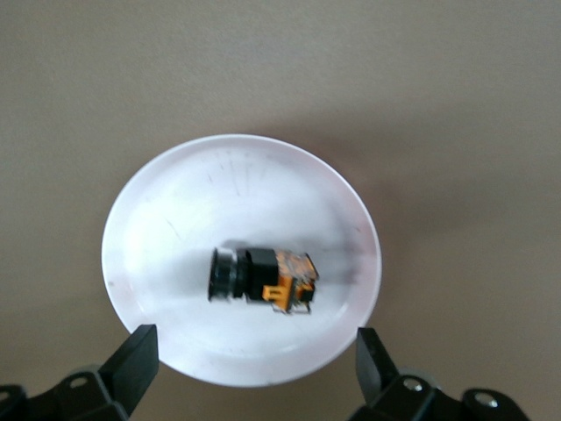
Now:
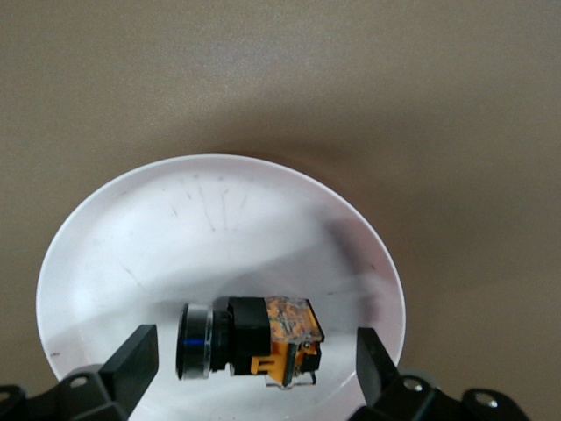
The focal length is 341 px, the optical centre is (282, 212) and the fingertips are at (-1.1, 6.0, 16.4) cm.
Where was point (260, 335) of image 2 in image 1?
[271, 271]
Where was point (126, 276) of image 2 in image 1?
[168, 228]
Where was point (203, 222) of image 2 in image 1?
[231, 188]
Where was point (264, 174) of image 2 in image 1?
[280, 153]
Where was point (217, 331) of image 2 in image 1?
[240, 268]
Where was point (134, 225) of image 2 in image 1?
[178, 188]
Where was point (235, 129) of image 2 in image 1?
[260, 117]
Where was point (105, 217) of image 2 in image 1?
[156, 181]
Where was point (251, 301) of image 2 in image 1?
[264, 250]
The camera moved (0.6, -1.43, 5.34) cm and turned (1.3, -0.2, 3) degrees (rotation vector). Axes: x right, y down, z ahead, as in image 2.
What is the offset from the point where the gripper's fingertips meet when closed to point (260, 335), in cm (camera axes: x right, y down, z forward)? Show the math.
Match in image 1: (271, 271)
Lens distortion: small
With the camera's turn undone = (271, 271) rotated by (-1.3, 0.2, -3) degrees = (275, 279)
Shift in y = 279 − 335 = -56 px
Pixels from centre = 279 − 212 = 67 px
Depth = (focal length × move down − pixels from centre × move ahead) ÷ shift = (341 × (-1.43) − 67 × 5.34) ÷ (-56) = (-487.63 − 357.78) ÷ (-56) = -845.41 ÷ (-56) = 15.1 cm
Right of the camera = (x − centre x) × depth ÷ focal length = (260 − 282) × 15.1 ÷ 341 = -1.0 cm
Down from the camera = (y − centre y) × depth ÷ focal length = (335 − 212) × 15.1 ÷ 341 = 5.4 cm
From the fingertips = (right, down, depth) − fingertips = (-1.0, 5.4, 15.1) − (-1.1, 6.0, 16.4) = (0.1, -0.6, -1.3) cm
Between the fingers? yes
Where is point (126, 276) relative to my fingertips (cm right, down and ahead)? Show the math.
Match in image 1: (168, 228)
Lens distortion: small
With the camera's turn undone = (168, 228) rotated by (-1.3, 0.2, -3) degrees = (170, 242)
Shift in x = 170 − 126 = 44 px
Pixels from centre = 170 − 282 = -112 px
Depth = (focal length × move right − pixels from centre × move ahead) ÷ shift = (341 × 0.6 − (-112) × 5.34) ÷ 44 = (204.6 − (-598.08)) ÷ 44 = 802.68 ÷ 44 = 18.2 cm
Right of the camera = (x − centre x) × depth ÷ focal length = (126 − 282) × 18.2 ÷ 341 = -8.3 cm
Down from the camera = (y − centre y) × depth ÷ focal length = (276 − 212) × 18.2 ÷ 341 = 3.4 cm
From the fingertips = (right, down, depth) − fingertips = (-8.3, 3.4, 18.2) − (-1.1, 6.0, 16.4) = (-7.2, -2.6, 1.8) cm
Between the fingers? no
